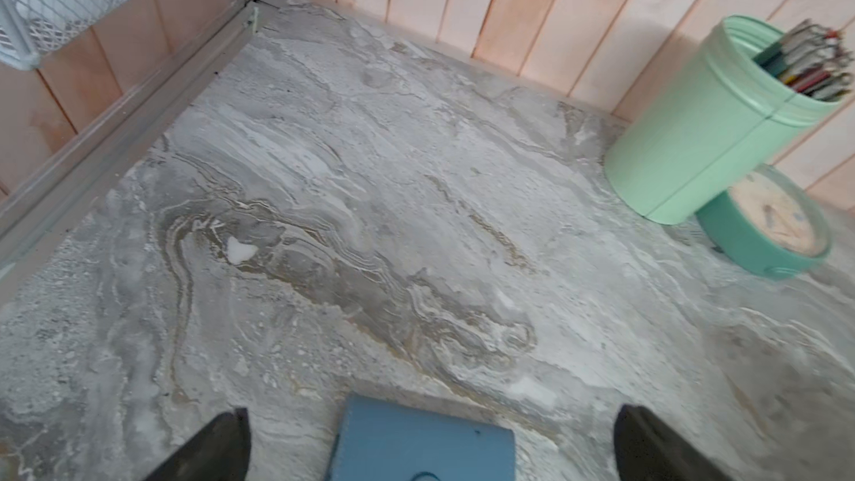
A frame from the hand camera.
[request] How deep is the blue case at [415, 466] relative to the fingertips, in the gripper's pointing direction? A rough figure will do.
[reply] 3 inches
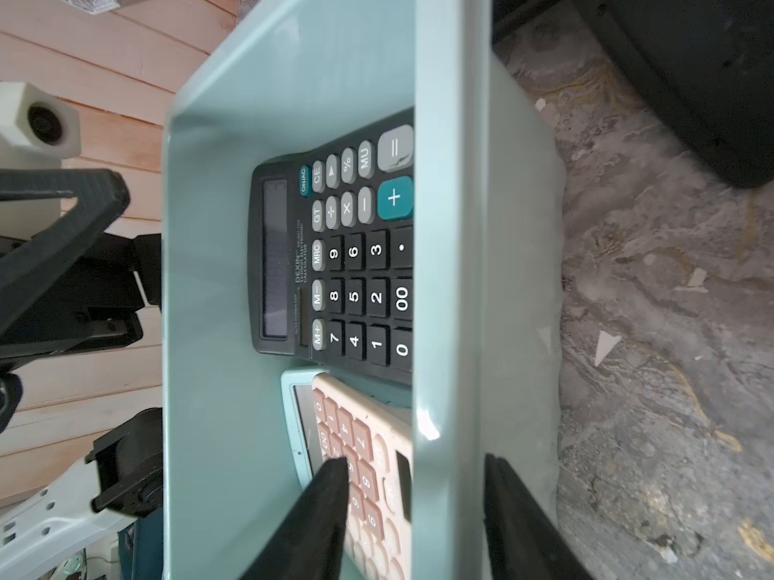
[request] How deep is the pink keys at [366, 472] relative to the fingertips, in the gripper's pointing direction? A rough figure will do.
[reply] 2 inches
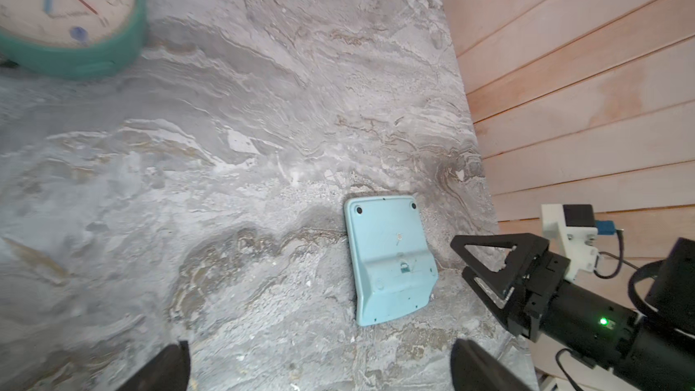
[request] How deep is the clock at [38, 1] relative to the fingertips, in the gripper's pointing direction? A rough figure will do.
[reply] 7 inches
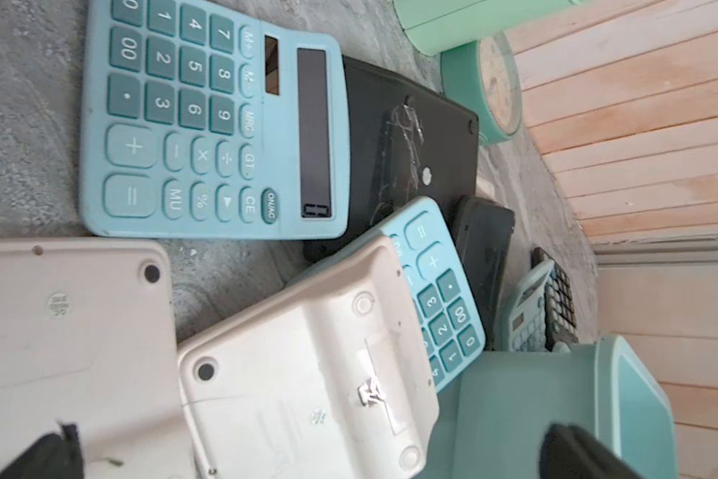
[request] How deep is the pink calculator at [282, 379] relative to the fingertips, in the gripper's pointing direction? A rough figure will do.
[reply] 4 inches
